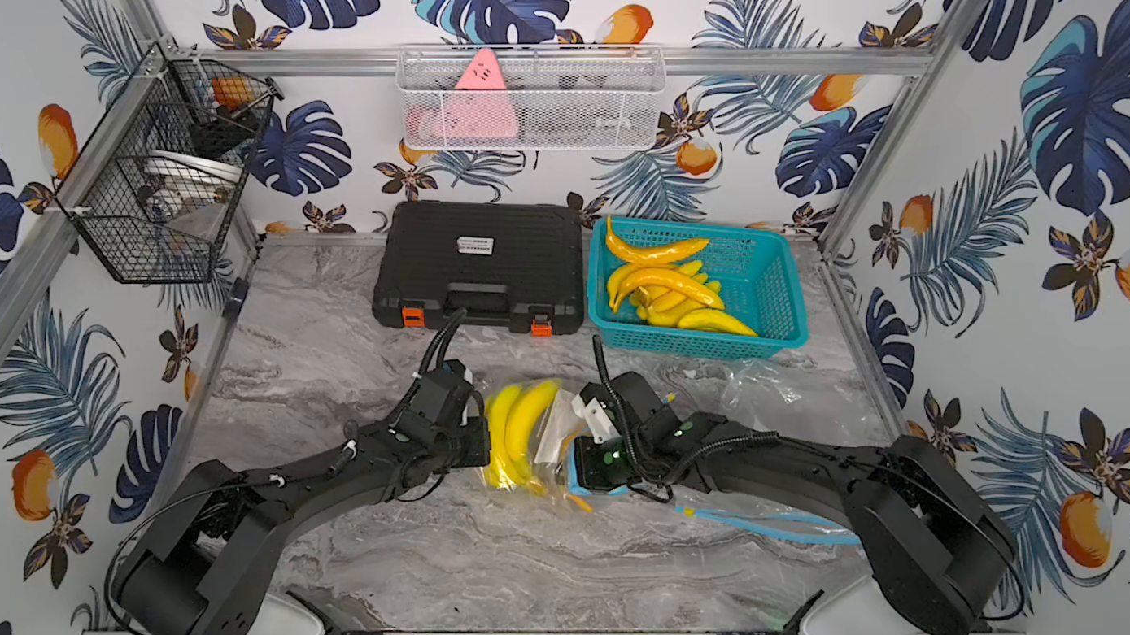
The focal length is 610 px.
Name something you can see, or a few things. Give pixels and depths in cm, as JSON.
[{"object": "black plastic tool case", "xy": [474, 267], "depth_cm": 110.3}]
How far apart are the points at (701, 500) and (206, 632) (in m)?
0.626
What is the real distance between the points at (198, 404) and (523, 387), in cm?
56.8
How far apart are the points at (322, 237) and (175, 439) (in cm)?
48.5
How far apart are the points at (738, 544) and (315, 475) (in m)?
0.626
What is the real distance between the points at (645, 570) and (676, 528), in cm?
7.8
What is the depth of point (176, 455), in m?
0.999
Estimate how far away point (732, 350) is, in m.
1.014
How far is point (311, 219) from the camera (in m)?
1.263
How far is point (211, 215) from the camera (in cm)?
83.7
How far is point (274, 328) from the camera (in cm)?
110.5
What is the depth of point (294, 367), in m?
1.052
